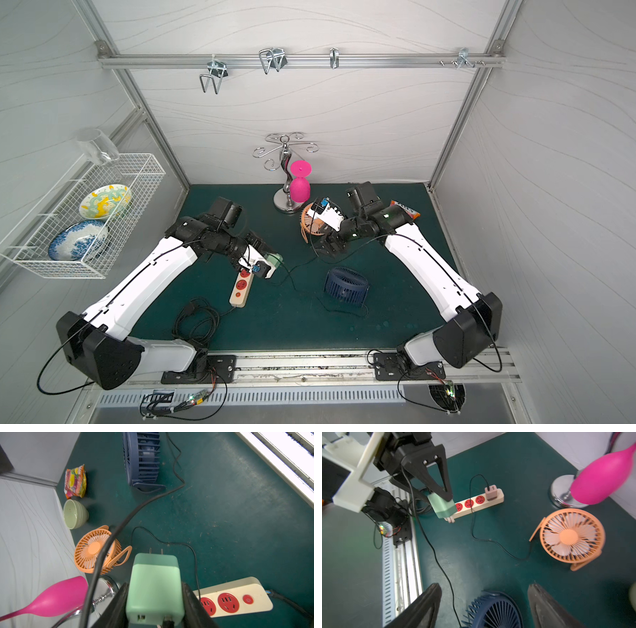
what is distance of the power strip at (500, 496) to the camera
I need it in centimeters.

43.0 centimeters

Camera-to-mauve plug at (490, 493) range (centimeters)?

39.5 centimeters

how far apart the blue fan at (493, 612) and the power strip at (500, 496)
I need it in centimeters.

34.6 centimeters

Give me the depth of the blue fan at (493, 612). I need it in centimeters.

23.8 centimeters

